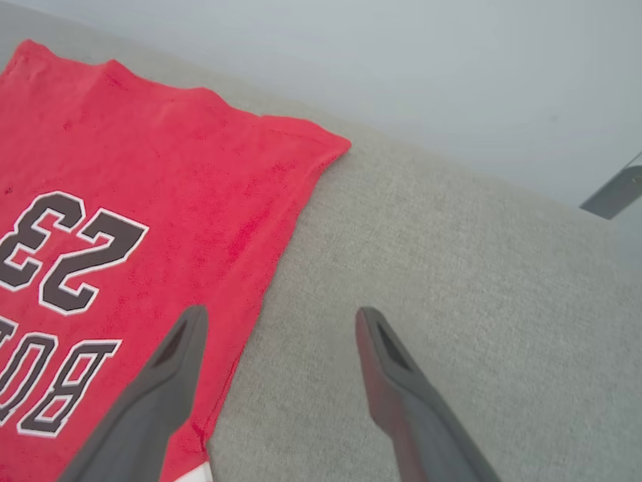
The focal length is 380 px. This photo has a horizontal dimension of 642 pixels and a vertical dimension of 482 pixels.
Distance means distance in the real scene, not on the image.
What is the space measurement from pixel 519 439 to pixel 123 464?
241 mm

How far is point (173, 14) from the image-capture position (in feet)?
1.79

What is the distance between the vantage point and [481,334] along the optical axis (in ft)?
0.85

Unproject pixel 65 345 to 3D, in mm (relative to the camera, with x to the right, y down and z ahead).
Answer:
(-166, 67, 221)

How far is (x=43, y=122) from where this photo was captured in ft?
1.07

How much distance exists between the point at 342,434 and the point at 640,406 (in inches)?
7.68

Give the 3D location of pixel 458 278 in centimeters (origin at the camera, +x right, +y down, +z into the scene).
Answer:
(9.8, 2.7, 28.1)

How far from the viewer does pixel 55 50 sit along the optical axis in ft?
1.30

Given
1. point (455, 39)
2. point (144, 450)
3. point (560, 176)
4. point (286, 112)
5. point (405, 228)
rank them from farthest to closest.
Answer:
1. point (560, 176)
2. point (455, 39)
3. point (286, 112)
4. point (405, 228)
5. point (144, 450)

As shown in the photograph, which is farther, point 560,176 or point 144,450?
point 560,176

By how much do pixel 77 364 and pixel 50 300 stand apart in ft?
0.18

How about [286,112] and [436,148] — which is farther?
[436,148]

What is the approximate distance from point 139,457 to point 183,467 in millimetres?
167

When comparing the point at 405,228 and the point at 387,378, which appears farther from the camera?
the point at 405,228

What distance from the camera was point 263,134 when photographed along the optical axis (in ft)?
1.11

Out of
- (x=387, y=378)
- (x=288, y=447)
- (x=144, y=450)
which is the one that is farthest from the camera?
(x=288, y=447)

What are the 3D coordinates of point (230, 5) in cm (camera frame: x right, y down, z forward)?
(-11.8, -30.5, 50.7)

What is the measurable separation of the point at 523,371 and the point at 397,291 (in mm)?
93

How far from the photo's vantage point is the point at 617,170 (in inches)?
19.16

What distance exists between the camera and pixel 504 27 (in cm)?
41.9

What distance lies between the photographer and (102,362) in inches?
8.60

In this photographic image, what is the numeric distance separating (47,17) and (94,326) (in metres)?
0.44

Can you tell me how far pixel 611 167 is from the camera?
0.49 metres
